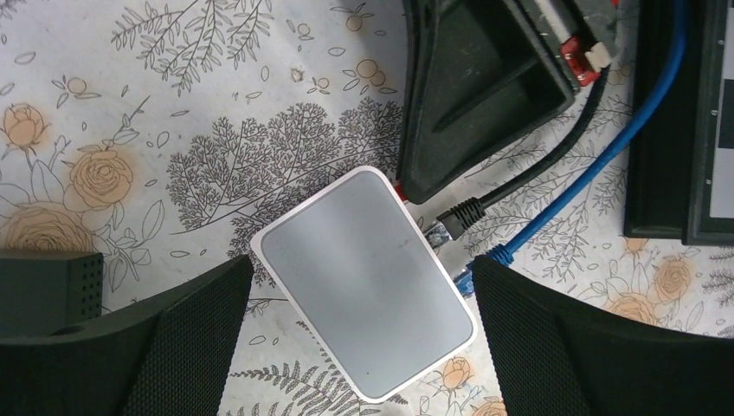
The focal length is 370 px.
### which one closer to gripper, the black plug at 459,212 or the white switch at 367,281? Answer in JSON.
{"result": "white switch"}

